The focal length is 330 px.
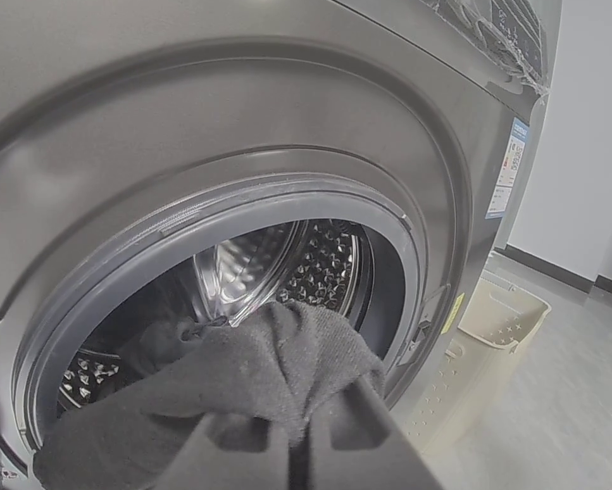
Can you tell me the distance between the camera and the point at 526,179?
2006 mm

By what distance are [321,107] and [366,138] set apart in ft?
0.135

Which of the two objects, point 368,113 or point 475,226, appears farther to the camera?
point 475,226

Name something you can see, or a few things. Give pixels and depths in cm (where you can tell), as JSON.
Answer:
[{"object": "basket", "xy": [493, 325], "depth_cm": 89.7}, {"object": "drum", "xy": [277, 268]}, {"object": "garment", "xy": [240, 376]}]

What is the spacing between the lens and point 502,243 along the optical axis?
89.34 inches

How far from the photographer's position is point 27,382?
0.433ft

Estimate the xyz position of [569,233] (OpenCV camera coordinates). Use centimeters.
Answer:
(178.2, 3.2, 192.3)

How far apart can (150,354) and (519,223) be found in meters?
2.506

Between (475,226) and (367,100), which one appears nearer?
(367,100)

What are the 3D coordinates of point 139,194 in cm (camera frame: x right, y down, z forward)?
(-7.0, -1.9, 12.8)

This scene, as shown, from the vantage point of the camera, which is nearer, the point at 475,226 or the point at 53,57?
the point at 53,57

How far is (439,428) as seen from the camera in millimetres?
680

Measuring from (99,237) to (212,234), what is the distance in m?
0.050

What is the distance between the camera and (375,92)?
17.0 cm

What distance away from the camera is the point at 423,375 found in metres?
0.424

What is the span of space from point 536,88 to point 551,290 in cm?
212.1

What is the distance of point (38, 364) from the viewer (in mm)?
131

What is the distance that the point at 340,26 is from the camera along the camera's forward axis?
128 millimetres
